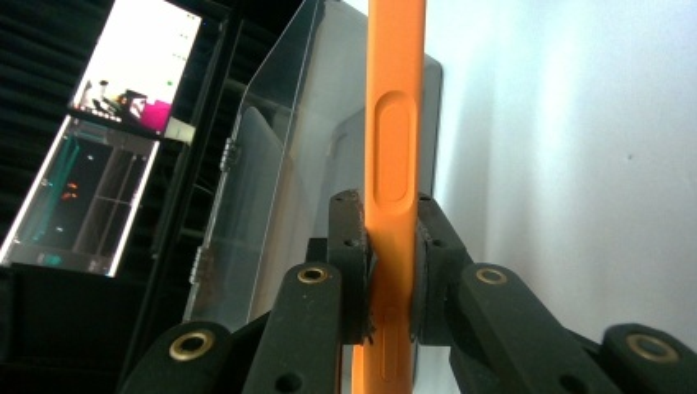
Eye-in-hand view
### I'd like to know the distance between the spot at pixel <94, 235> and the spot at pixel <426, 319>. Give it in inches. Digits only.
70.8

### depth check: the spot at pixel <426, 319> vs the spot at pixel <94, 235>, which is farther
spot at pixel <94, 235>

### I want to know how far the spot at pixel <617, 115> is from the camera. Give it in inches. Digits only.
5.6

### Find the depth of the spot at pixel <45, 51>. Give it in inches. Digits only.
61.6

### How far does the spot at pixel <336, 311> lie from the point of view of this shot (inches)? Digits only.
2.4

